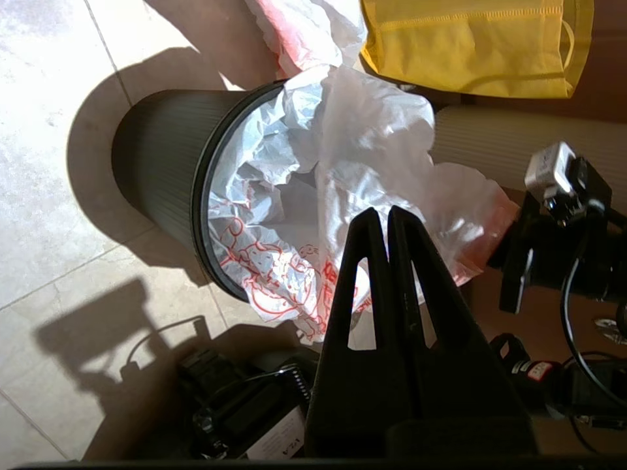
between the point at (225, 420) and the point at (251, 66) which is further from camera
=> the point at (251, 66)
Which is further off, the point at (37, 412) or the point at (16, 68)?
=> the point at (37, 412)
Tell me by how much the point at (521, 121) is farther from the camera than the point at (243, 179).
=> 37.0 cm
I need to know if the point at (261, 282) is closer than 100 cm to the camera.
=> yes
